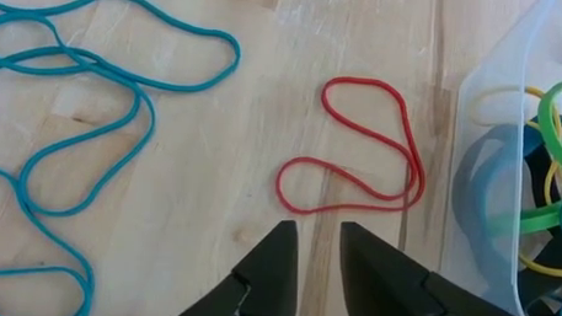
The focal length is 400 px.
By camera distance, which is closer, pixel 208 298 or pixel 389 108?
pixel 208 298

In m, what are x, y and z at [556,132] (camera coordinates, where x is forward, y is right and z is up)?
(0.190, 0.133, 0.012)

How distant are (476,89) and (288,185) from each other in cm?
12.8

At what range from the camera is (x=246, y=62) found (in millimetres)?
213

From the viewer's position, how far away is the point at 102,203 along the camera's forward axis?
0.175 metres

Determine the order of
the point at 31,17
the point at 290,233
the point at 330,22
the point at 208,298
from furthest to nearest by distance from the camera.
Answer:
the point at 330,22
the point at 31,17
the point at 290,233
the point at 208,298

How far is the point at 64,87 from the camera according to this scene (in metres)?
0.189

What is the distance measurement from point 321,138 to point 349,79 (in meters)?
0.040

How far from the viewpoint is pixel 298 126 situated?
0.206 m

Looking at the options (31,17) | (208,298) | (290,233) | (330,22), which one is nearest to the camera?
(208,298)

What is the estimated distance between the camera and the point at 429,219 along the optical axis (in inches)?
7.99

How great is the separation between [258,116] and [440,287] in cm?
14.7

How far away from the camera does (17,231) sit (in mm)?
165

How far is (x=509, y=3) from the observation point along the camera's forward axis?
26.8cm

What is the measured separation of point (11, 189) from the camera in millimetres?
170

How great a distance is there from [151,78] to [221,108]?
3.7 cm

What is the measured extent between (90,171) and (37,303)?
57 mm

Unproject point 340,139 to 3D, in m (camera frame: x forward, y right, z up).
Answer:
(0.208, 0.031, 0.009)

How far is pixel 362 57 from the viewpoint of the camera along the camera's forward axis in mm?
229

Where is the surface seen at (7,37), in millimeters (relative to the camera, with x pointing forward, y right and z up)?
(192, -128, 56)

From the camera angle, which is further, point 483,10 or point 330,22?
point 483,10

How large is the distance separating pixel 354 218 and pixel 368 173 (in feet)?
0.082
